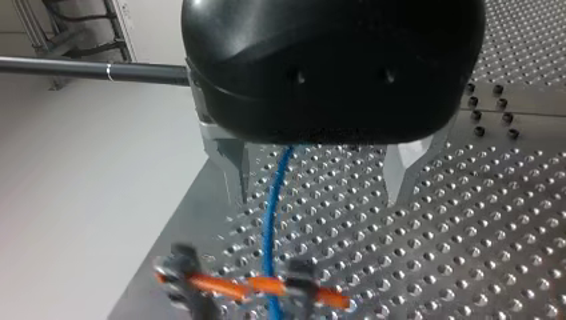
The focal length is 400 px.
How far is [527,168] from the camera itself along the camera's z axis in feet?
1.165

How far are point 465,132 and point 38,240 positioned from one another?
4.410ft

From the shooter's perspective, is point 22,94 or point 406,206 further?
point 22,94

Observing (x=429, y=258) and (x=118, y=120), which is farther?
(x=118, y=120)

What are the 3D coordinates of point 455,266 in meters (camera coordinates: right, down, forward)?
(0.115, 0.064, 0.278)

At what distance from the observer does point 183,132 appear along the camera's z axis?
5.535 ft

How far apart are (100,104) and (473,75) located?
178.4cm

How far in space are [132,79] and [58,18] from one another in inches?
68.94

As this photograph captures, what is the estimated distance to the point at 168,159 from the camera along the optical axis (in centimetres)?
155.8

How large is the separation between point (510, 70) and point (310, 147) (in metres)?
0.290

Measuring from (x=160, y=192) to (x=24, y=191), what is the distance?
0.505m

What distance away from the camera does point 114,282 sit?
116.9 cm

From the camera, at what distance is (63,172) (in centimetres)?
153.0

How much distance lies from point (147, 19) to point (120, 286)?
1177 millimetres

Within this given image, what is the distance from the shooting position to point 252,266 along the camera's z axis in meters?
0.285

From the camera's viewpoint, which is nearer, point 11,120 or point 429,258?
point 429,258

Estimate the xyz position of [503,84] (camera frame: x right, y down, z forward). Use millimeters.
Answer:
(251, -102, 473)

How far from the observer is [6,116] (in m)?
1.865

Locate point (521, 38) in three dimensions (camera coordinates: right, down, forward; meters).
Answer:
(0.328, -0.189, 0.571)

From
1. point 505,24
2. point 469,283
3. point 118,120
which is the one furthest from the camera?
point 118,120

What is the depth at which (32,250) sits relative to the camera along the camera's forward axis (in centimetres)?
127.0

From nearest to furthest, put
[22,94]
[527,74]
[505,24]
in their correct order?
[527,74]
[505,24]
[22,94]

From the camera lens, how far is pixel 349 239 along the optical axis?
0.301 meters
